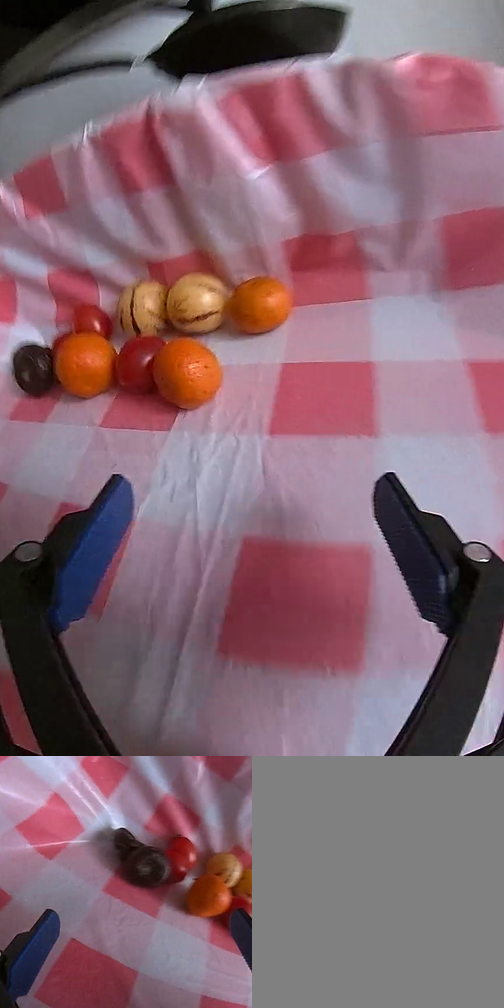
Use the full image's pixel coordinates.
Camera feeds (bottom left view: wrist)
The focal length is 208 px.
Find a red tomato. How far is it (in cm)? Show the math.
Pixel: (185, 852)
Endpoints: (170, 841), (196, 860)
Span in pixels = √((196 - 170)² + (860 - 841)²) = 32 px
Real span ≈ 3.7 cm
Depth = focal length × real span / span in pixels = 208 × 3.7 / 32 = 24.1 cm
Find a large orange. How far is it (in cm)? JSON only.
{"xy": [208, 896], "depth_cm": 18.1}
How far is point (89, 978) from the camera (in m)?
0.118
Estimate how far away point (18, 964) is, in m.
0.060
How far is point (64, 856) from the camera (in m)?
0.193
